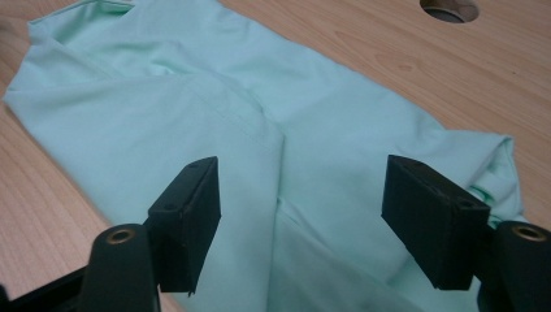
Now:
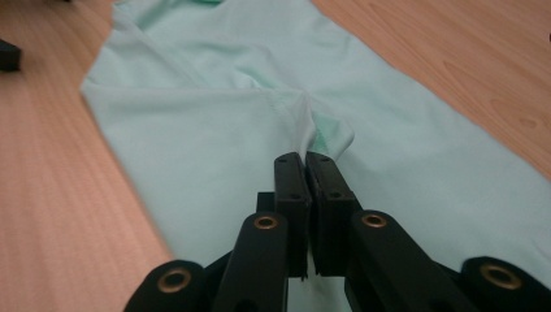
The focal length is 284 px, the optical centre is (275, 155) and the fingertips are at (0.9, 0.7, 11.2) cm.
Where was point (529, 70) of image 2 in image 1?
[404, 29]
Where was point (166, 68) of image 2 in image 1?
[86, 69]
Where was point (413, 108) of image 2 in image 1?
[309, 68]
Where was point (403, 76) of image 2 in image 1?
[299, 45]
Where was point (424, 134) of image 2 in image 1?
[315, 86]
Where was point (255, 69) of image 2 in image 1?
[168, 60]
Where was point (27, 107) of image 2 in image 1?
out of view
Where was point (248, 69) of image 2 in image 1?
[163, 61]
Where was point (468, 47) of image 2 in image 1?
[355, 18]
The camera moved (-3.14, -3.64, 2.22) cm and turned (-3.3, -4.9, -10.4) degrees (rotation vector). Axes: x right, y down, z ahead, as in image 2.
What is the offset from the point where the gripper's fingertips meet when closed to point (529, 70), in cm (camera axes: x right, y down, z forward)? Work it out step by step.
Same point in image 1: (404, 29)
Lens distortion: small
Without the rotation = (404, 29) rotated by (3.3, 4.9, 10.4) degrees = (463, 32)
Disparity in x = 463 − 529 = -66 px
Pixels from centre = 463 − 275 = 188 px
Depth = (focal length × move right − pixels from centre × move ahead) / disparity = (284 × (-3.14) − 188 × 2.22) / (-66) = (-891.76 − 417.36) / (-66) = -1309.12 / (-66) = 19.8 cm
Right of the camera ≈ 17.9 cm
Down from the camera ≈ -6.0 cm
From the fingertips = (right, down, depth) − fingertips = (17.9, -6.0, 19.8) − (0.9, 0.7, 11.2) = (17.0, -6.7, 8.6) cm
If I closed now, would that point be between the fingertips? no
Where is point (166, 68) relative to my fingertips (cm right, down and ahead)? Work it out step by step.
Same point in image 1: (86, 69)
Lens distortion: small
Without the rotation = (86, 69) rotated by (3.3, 4.9, 10.4) degrees = (135, 26)
Disparity in y = 26 − 68 = -42 px
Pixels from centre = 26 − 155 = -129 px
Depth = (focal length × move down − pixels from centre × move ahead) / disparity = (284 × (-3.64) − (-129) × 2.22) / (-42) = (-1033.76 − (-286.38)) / (-42) = -747.38 / (-42) = 17.8 cm
Right of the camera = (x − centre x) × depth / focal length = (166 − 275) × 17.8 / 284 = -6.8 cm
Down from the camera = (y − centre y) × depth / focal length = (68 − 155) × 17.8 / 284 = -5.5 cm
From the fingertips = (right, down, depth) − fingertips = (-6.8, -5.5, 17.8) − (0.9, 0.7, 11.2) = (-7.7, -6.2, 6.6) cm
If I closed now, would that point be between the fingertips? no
